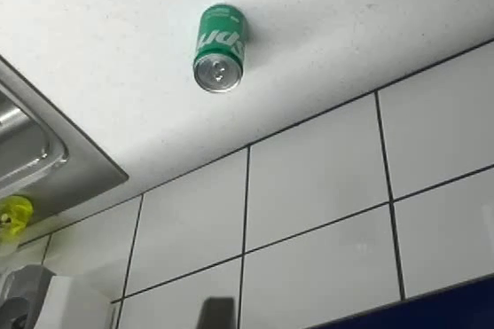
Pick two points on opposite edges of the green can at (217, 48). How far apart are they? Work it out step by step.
Real span ≈ 5.3 cm
Endpoints: (196, 46), (243, 51)
Span in the image = √((243 - 196)² + (51 - 46)²) = 47 px
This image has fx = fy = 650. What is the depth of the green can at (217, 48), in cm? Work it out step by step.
Depth = focal length × real span / span in the image = 650 × 5.3 / 47 = 73.3 cm
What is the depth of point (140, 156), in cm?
95.8
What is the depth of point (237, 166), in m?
0.926
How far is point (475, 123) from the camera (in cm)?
73.0
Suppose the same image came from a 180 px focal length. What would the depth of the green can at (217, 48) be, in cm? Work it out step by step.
Depth = focal length × real span / span in the image = 180 × 5.3 / 47 = 20.3 cm
